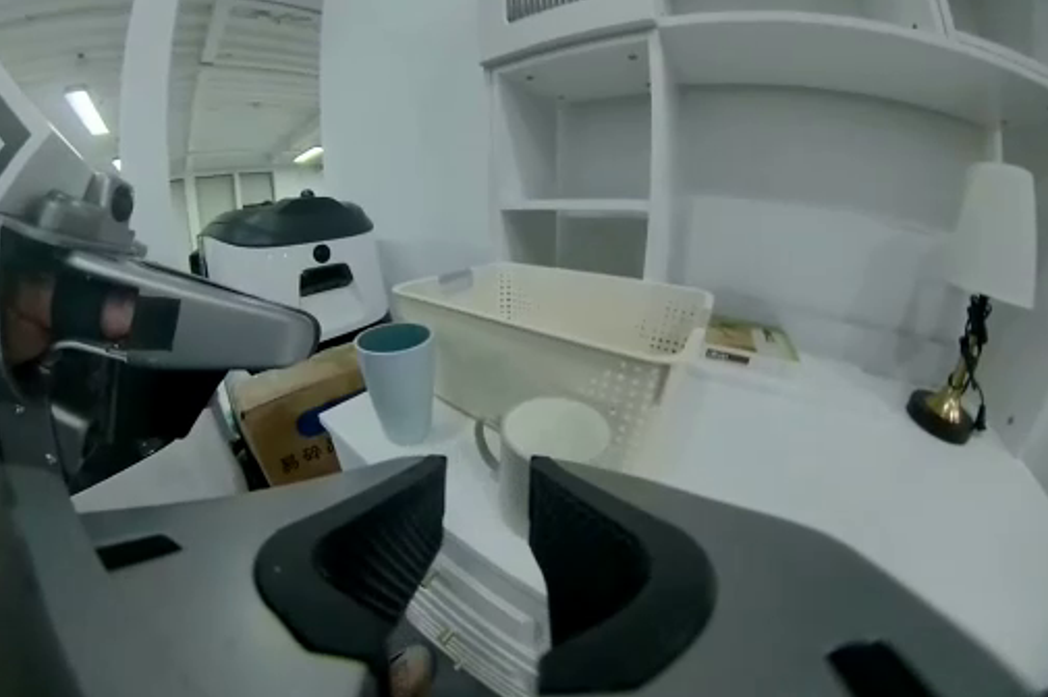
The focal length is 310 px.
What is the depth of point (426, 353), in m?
0.295
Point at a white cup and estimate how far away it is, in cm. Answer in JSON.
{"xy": [553, 440], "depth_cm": 20.3}
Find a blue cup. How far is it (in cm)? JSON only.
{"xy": [395, 374], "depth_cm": 28.2}
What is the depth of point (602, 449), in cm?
19.3
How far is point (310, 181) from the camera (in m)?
4.977
